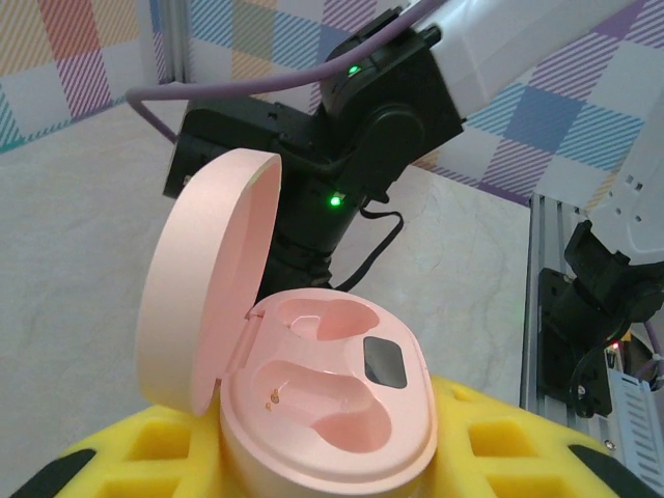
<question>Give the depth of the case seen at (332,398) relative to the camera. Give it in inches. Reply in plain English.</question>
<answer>The distance from the camera to the case seen at (332,398) is 2.9 in.</answer>
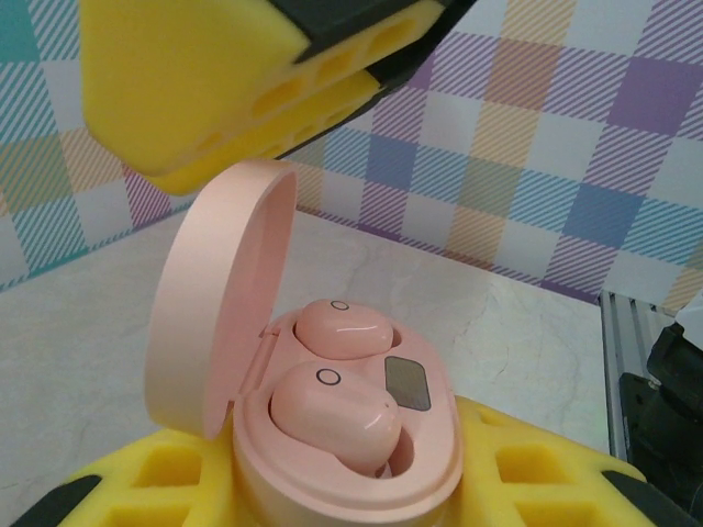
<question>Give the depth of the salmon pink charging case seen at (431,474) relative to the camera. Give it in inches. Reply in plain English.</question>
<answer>The distance from the camera to the salmon pink charging case seen at (431,474) is 2.4 in.</answer>
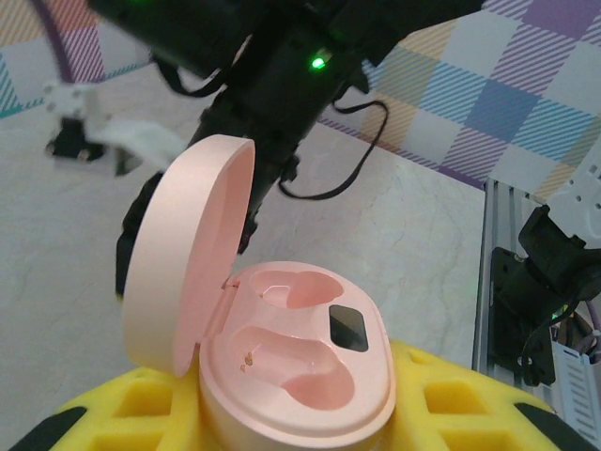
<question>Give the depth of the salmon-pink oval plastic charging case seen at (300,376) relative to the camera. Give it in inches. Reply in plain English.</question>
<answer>The distance from the camera to the salmon-pink oval plastic charging case seen at (300,376) is 2.8 in.</answer>
